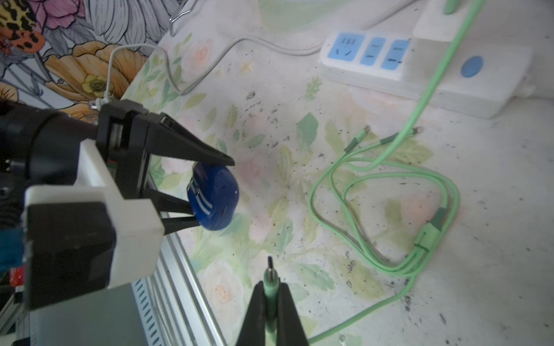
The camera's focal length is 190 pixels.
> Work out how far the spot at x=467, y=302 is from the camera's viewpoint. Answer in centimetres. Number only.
16.8
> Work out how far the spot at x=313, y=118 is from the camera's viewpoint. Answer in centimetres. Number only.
26.5
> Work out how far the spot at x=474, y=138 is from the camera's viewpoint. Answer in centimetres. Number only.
18.8
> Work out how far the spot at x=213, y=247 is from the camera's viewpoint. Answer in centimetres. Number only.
29.4
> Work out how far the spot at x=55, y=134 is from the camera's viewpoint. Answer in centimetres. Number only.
13.8
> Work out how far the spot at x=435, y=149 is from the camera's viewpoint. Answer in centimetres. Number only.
19.9
